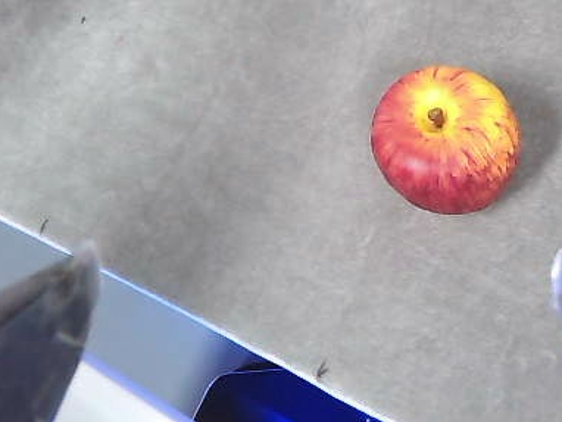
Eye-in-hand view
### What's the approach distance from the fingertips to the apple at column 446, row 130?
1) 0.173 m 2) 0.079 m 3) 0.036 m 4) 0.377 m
1)

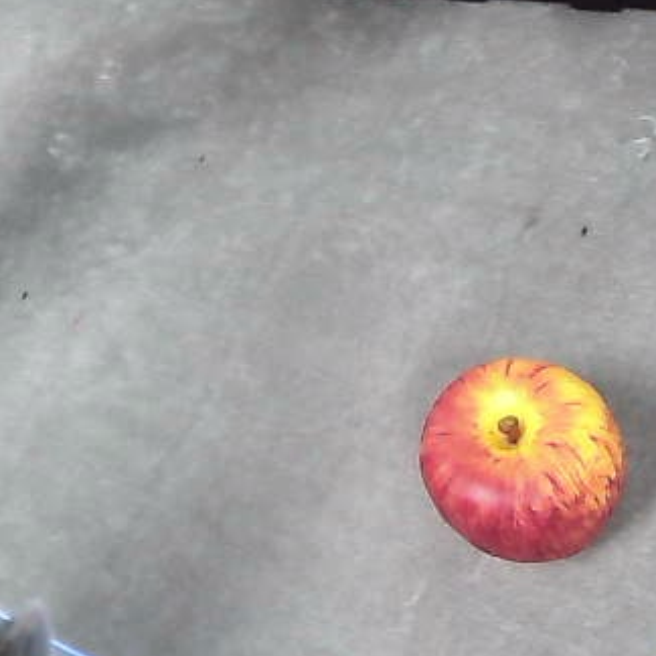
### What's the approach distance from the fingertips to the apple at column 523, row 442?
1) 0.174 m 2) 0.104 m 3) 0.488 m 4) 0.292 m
1)

